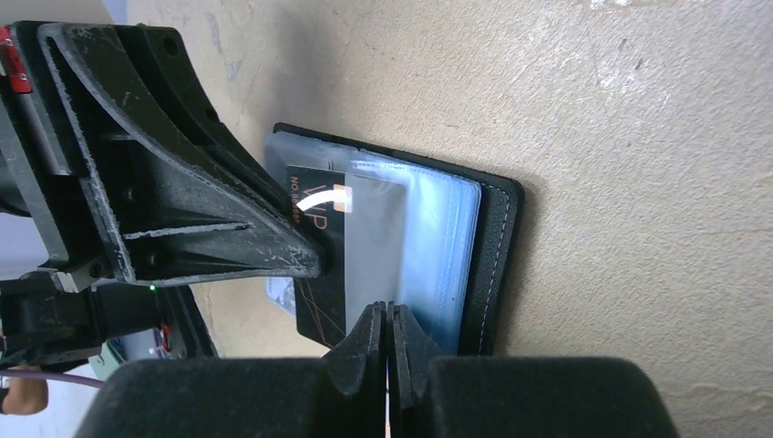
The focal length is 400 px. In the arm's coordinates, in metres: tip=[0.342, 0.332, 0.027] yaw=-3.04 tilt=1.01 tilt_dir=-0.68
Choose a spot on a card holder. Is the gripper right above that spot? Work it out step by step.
Card holder: at (500, 213)
Going straight down, the gripper lands at: (418, 311)
Gap right in the picture: about 0.042 m
Gap up in the picture: about 0.041 m
Picture right, in the arm's axes = (cos(yaw), sin(yaw)) = (cos(-3.04), sin(-3.04)) = (-0.995, -0.101)
Picture up, in the arm's axes = (-sin(yaw), cos(yaw)) = (0.101, -0.995)
Move = gap right * picture right + gap up * picture up = 0.042 * (-0.995, -0.101) + 0.041 * (0.101, -0.995) = (-0.038, -0.045) m
Goal = tip + move = (0.342, 0.332) + (-0.038, -0.045) = (0.304, 0.287) m
Distance to move = sqrt((-0.038)^2 + (-0.045)^2) = 0.059 m
Lined up (within 0.02 m)? 0.059 >= 0.02, so no
